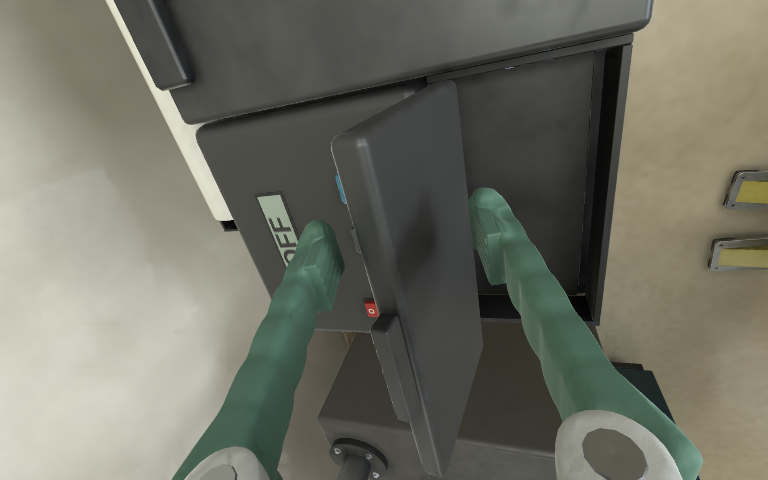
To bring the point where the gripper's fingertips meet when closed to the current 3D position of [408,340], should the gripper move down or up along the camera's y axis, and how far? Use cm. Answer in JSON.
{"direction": "down", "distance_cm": 5.4}

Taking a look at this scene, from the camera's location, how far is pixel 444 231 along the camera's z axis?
210mm

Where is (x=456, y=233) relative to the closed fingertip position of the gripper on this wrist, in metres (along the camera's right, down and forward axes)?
(0.040, -0.002, 0.056)

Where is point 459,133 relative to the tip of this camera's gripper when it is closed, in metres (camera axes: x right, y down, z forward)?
(0.041, -0.068, 0.051)

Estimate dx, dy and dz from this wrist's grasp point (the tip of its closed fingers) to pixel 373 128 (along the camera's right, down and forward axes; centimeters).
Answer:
(-1.4, -4.1, -4.2)

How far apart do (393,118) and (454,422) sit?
0.22 meters

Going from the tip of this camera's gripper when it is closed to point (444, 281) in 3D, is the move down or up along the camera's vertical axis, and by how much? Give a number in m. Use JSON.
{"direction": "down", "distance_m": 0.029}

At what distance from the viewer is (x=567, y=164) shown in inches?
11.51

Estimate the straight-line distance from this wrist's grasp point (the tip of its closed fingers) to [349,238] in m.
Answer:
0.14

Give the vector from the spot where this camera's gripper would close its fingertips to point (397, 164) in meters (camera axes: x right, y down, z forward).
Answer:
(-0.004, -0.030, -0.027)

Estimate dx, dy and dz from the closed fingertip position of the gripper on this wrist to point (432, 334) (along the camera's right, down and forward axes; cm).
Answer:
(1.9, 5.8, 2.3)

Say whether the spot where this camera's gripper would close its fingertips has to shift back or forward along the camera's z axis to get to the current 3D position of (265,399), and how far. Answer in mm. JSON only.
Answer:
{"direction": "back", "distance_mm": 82}

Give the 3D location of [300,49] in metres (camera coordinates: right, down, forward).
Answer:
(-0.058, -0.132, 0.238)

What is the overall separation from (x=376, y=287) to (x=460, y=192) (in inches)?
4.23

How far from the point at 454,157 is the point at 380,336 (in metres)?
0.12

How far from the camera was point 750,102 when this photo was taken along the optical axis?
82.1 cm

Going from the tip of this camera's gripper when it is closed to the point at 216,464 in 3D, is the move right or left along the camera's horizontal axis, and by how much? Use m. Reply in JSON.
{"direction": "left", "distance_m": 0.046}

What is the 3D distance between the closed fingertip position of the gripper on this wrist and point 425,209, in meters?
0.02

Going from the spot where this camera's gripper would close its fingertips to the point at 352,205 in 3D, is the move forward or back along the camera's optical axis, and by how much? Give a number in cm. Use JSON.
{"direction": "back", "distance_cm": 3.4}

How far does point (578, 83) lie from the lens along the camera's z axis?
10.26 inches
